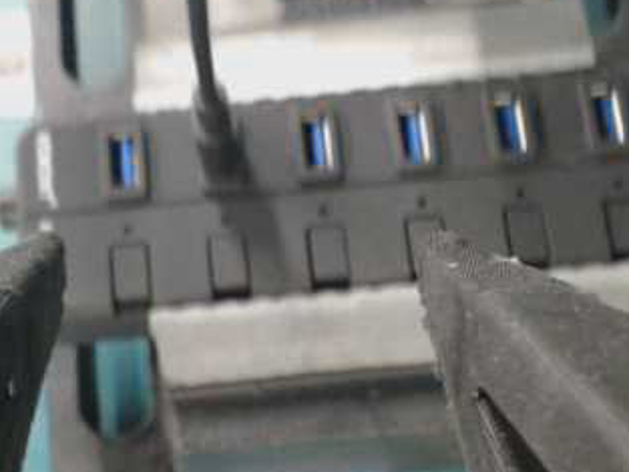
Let me know the depth of the spot at (593, 318). Answer in inches.
About 4.8 in.
How far away from the viewer does the spot at (127, 3) sit? Answer in inches.
About 13.3 in.
Give me the depth of the spot at (621, 236). Answer in inches.
About 10.8 in.
I'm wondering how far the spot at (621, 236) is from the spot at (354, 57). Answer in inches.
About 2.7 in.
How far does the camera sit from the spot at (589, 103)? Answer in inches.
About 11.1 in.
So how far away from us is the spot at (95, 236) in this picture? Answer in inches.
About 10.6 in.
From the viewpoint of this shot, is the spot at (141, 203) under 8 in away? Reply YES or NO.
NO.
what is distance of the spot at (354, 57) to the camera
Answer in inches.
About 11.4 in.
